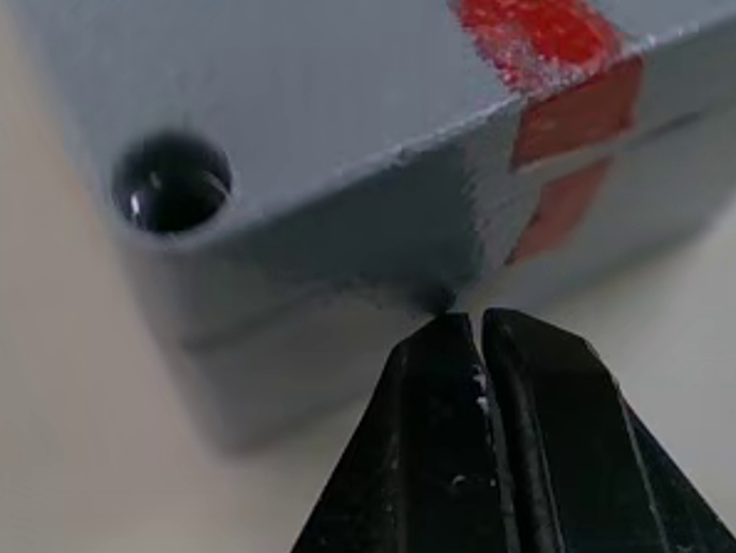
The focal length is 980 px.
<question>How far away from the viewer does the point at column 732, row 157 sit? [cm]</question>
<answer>roughly 9.9 cm</answer>
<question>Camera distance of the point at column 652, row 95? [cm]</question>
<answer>roughly 8.0 cm</answer>
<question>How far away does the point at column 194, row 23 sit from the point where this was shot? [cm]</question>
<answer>roughly 7.3 cm</answer>
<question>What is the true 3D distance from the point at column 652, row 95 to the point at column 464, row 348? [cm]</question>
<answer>roughly 2.6 cm</answer>
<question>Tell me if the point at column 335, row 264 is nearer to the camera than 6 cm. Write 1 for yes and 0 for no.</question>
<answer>0</answer>
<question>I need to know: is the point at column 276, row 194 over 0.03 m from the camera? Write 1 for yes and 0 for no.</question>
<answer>1</answer>
